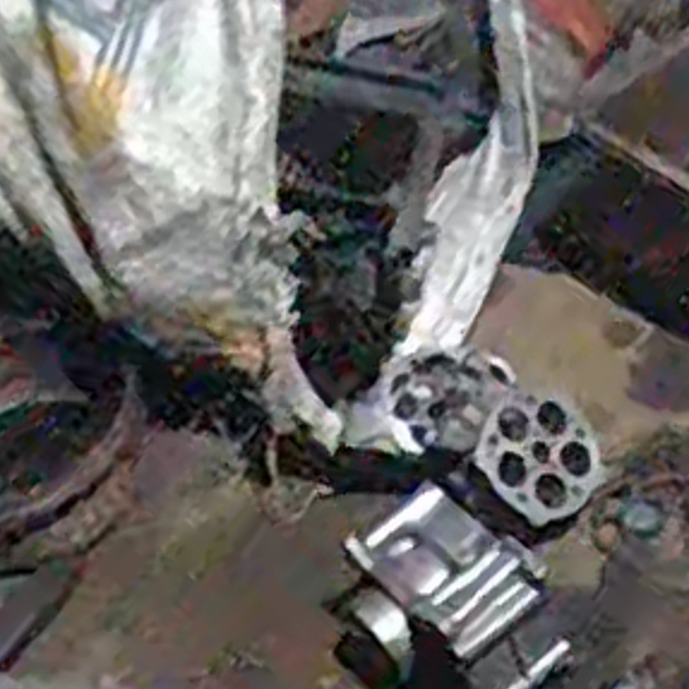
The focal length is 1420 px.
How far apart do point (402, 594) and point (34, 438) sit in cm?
30.2

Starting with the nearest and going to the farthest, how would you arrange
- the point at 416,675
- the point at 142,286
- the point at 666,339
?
the point at 416,675 → the point at 142,286 → the point at 666,339

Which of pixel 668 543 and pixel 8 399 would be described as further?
pixel 8 399

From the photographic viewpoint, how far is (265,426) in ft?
3.108

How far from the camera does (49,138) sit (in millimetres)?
924

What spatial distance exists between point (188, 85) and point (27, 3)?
126 mm

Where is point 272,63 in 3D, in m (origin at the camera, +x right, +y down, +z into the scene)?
(-0.043, -0.169, 0.870)

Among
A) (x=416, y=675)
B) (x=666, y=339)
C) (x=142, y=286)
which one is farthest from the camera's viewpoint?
(x=666, y=339)

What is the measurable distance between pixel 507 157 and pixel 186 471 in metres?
0.328

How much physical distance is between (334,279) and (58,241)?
187 millimetres

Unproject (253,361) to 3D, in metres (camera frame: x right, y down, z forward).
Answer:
(-0.059, 0.011, 0.932)

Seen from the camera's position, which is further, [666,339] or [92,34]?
[666,339]

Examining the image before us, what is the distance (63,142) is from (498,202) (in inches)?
12.48

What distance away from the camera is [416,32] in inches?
40.23

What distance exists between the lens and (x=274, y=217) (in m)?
0.886

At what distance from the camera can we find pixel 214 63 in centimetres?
88.5

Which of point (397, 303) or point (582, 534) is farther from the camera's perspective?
point (397, 303)

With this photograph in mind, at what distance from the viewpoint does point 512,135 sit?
40.99 inches

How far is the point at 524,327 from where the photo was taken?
40.12 inches

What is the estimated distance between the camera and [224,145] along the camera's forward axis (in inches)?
34.58

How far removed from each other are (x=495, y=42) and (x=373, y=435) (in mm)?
306

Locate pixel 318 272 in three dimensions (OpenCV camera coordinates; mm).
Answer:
(-18, -49, 989)

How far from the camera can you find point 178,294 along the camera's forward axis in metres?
0.928
